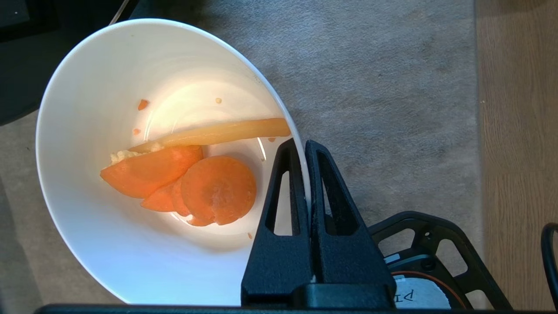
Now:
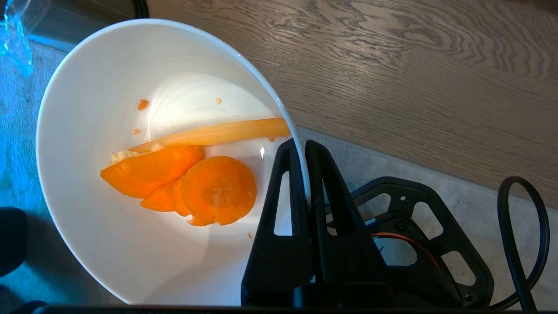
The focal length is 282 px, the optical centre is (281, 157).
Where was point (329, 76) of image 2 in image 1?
[432, 69]
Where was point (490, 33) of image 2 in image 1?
out of view
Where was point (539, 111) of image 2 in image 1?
out of view
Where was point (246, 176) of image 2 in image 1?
moved
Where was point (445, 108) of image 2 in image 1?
[526, 147]
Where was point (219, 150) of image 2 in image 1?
moved
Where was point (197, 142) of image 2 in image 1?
moved
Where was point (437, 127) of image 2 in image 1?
[509, 162]
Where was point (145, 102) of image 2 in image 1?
moved
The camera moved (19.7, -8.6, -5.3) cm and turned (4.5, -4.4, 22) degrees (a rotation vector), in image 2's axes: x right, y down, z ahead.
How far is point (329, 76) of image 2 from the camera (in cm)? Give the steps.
In image 1: (432, 69)
Lens distortion: small
With the camera's turn undone = (432, 69) rotated by (-4.5, 4.4, -22) degrees = (415, 35)
Disparity in x = 415 - 329 = 86 px
Pixels from centre = 415 - 281 = 134 px
Depth = (focal length × move right - pixels from centre × move ahead) / disparity = (282 × 19.7 - 134 × (-5.3)) / 86 = (5555.4 - (-710.2)) / 86 = 6265.6 / 86 = 72.9 cm
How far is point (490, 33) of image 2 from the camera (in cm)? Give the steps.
In image 1: out of view, so can't triangulate
Depth by eye ≈ 65.3 cm
